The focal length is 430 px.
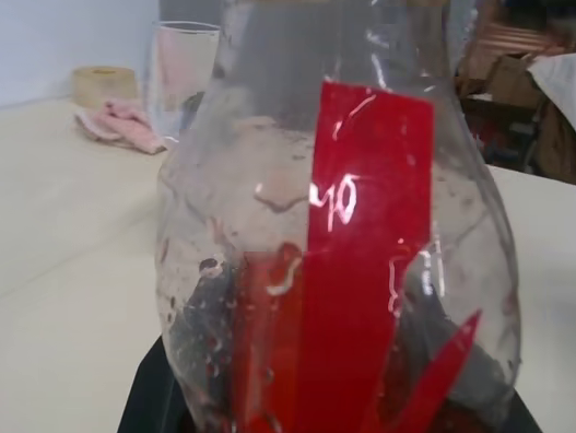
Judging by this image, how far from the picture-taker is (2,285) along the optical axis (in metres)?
0.289

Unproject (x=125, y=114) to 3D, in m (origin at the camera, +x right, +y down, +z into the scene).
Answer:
(-0.218, -0.137, 0.571)

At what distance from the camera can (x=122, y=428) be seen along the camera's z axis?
0.061m

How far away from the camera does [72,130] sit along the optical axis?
55.3 centimetres

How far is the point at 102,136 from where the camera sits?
536mm

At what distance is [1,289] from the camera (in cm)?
28.7

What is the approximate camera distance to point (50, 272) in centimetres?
30.7

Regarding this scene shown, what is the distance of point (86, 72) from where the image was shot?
697mm

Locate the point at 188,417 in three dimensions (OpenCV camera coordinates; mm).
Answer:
(-15, 30, 63)

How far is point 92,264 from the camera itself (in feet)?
1.051

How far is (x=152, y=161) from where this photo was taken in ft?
1.622
